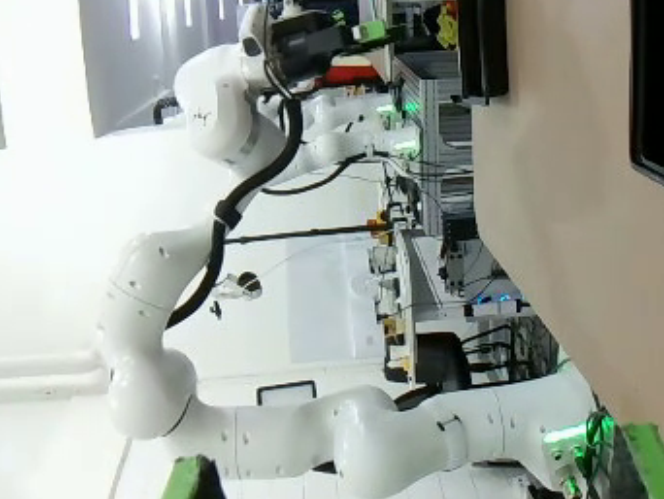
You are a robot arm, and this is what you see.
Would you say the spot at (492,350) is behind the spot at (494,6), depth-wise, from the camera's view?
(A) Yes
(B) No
(A) Yes
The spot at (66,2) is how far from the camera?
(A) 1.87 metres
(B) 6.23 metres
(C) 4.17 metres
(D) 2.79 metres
(C) 4.17 metres
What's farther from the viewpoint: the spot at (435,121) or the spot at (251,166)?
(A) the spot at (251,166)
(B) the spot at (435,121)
(B) the spot at (435,121)
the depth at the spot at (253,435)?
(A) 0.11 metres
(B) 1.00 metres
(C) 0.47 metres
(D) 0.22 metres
(B) 1.00 metres
